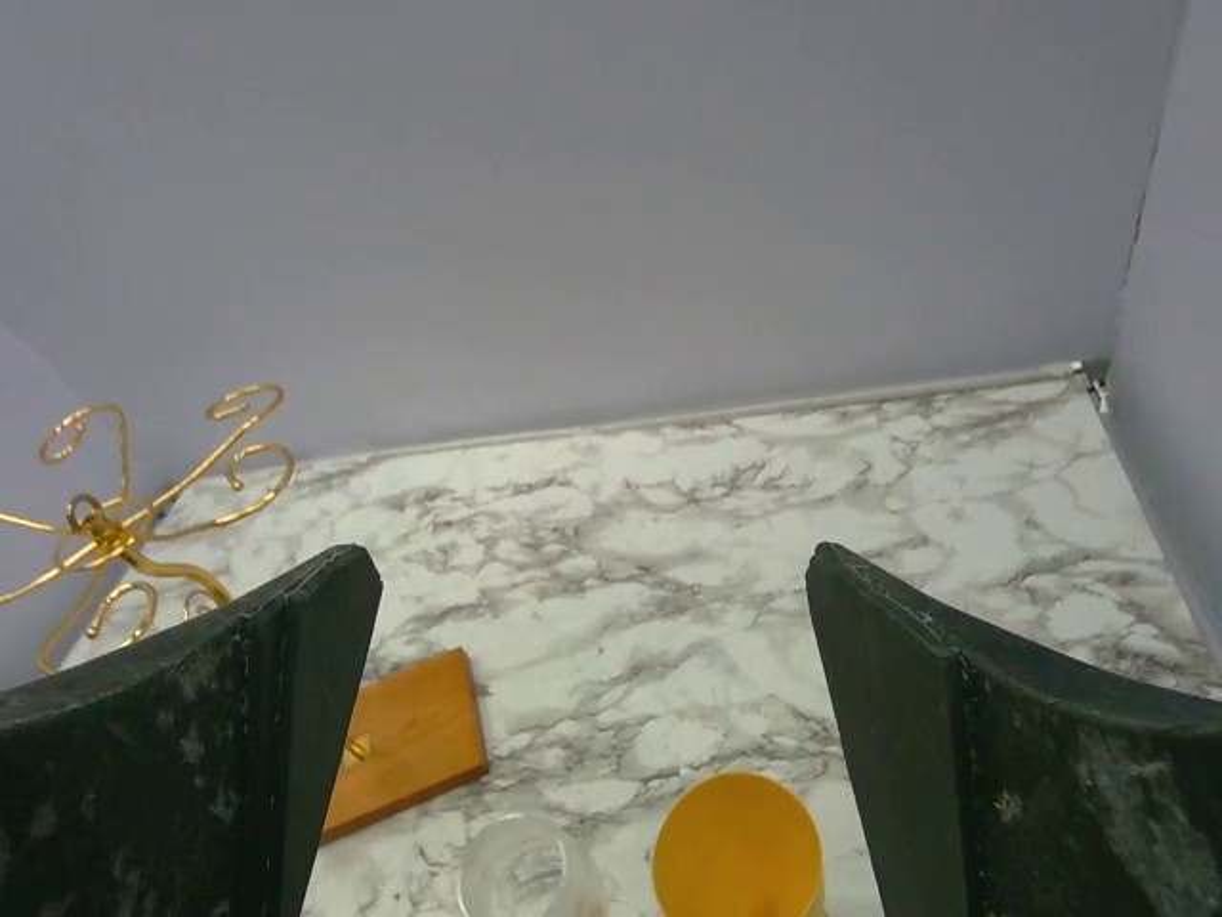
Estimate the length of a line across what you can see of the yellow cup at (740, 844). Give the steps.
Physical size ≈ 8.1 cm
Edge pixels: (657, 844), (820, 844)
Size in pixels = 820 - 657 = 163 px
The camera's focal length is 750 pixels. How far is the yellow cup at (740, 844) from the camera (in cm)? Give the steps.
Depth = focal length · physical size / size in pixels = 750 · 8.1 / 163 = 37.3 cm
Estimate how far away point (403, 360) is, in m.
0.853
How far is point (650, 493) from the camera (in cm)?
78.1
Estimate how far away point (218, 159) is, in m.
0.692
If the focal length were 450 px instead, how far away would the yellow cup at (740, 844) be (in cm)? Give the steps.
Depth = focal length · physical size / size in pixels = 450 · 8.1 / 163 = 22.4 cm
